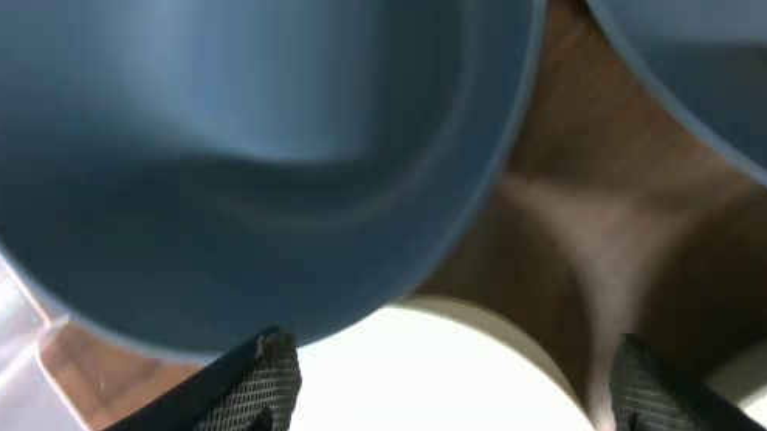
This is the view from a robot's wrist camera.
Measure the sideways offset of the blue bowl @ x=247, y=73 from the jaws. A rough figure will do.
7 centimetres to the left
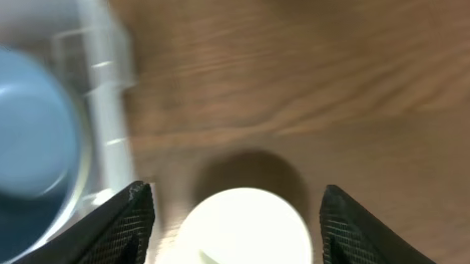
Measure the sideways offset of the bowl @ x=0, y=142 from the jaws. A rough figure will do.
22 centimetres to the left
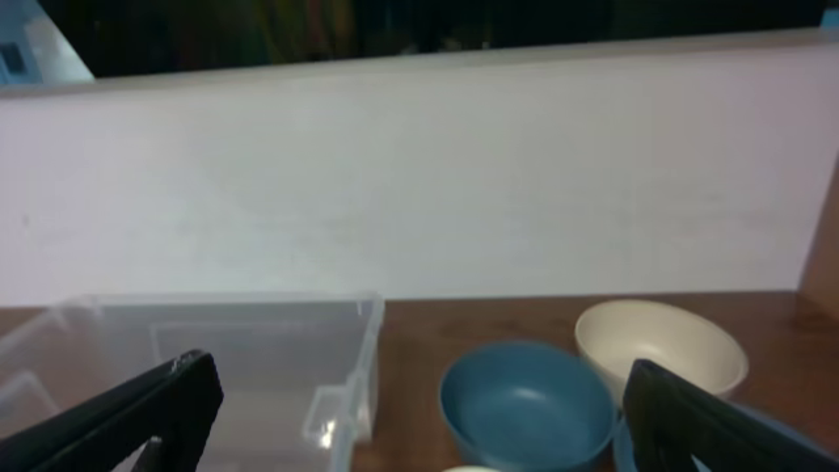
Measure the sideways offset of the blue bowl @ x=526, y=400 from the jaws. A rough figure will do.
12 centimetres to the right
